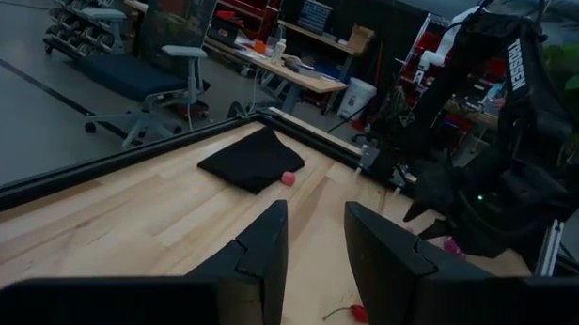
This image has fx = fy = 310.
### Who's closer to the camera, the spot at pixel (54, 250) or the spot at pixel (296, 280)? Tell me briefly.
Looks like the spot at pixel (54, 250).

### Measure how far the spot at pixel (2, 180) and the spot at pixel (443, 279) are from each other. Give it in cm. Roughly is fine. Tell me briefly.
Around 204 centimeters.

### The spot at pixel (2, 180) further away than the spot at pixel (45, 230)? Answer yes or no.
yes

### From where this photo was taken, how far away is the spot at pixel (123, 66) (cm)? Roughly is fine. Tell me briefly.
Close to 194 centimeters.

